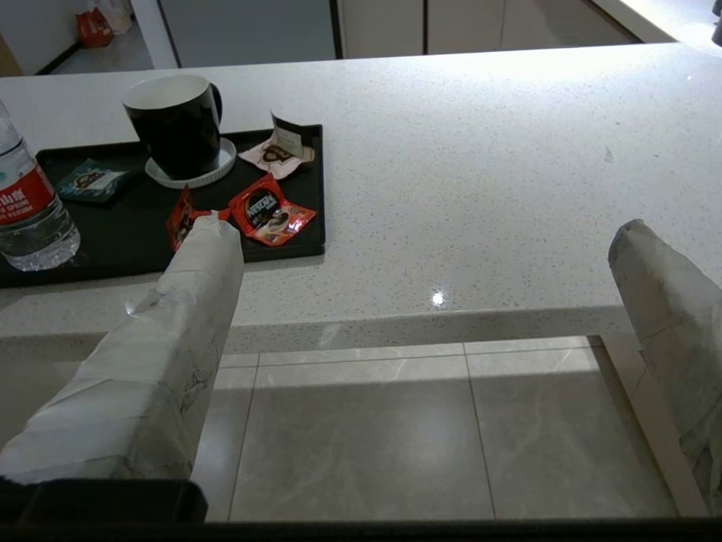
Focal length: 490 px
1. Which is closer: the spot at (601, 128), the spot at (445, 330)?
the spot at (445, 330)
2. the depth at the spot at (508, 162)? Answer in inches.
about 21.5 inches
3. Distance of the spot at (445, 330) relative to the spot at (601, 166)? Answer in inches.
about 11.4 inches
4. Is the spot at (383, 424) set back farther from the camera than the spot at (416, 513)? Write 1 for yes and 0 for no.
1
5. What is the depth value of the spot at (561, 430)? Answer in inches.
about 47.3 inches
